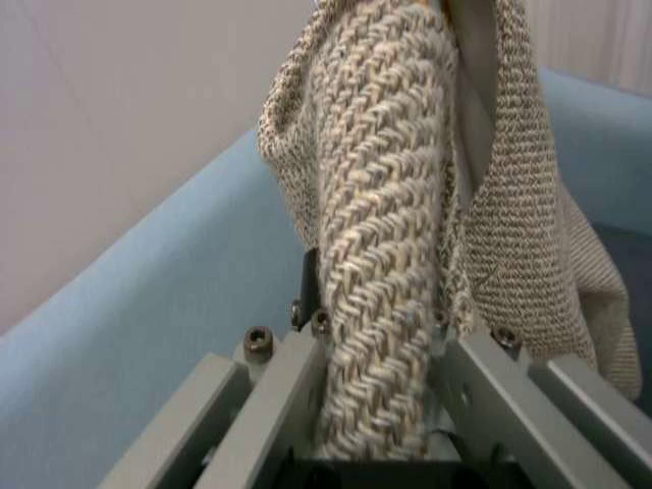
In this image, which is closer: the spot at pixel (119,316) or the spot at pixel (187,123)?
The spot at pixel (119,316)

In this image, which is closer: the spot at pixel (42,410) or the spot at pixel (107,233)?
The spot at pixel (42,410)

In this image, which is closer: the spot at pixel (226,41) or the spot at pixel (37,176)?
The spot at pixel (37,176)

